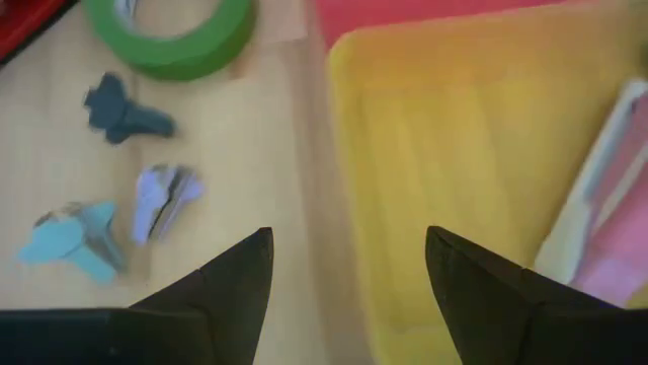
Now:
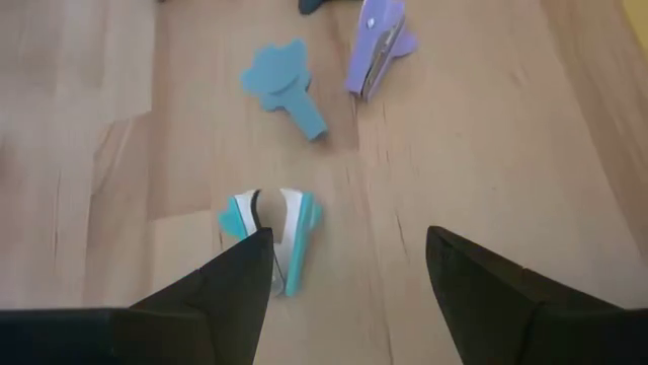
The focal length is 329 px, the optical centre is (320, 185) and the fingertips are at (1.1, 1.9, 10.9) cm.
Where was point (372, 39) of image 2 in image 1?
[148, 208]
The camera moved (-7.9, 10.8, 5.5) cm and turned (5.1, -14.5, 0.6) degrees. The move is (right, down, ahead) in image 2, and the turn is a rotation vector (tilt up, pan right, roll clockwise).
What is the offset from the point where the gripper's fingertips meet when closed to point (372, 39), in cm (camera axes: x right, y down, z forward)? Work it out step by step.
In image 1: (148, 208)
Lens distortion: small
Without the rotation = (148, 208) rotated by (-5.1, 14.5, -0.6) degrees = (243, 236)
Parallax in y = 236 − 39 = 197 px
Pixels from centre = 236 − 185 = 51 px
Depth = (focal length × move down − pixels from centre × move ahead) ÷ parallax = (329 × 10.8 − 51 × 5.5) ÷ 197 = (3553.2 − 280.5) ÷ 197 = 3272.7 ÷ 197 = 16.6 cm
Right of the camera = (x − centre x) × depth ÷ focal length = (372 − 320) × 16.6 ÷ 329 = 2.6 cm
Down from the camera = (y − centre y) × depth ÷ focal length = (39 − 185) × 16.6 ÷ 329 = -7.4 cm
From the fingertips = (right, down, depth) − fingertips = (2.6, -7.4, 16.6) − (1.1, 1.9, 10.9) = (1.5, -9.3, 5.7) cm
Would closing now pinch that exact spot? no
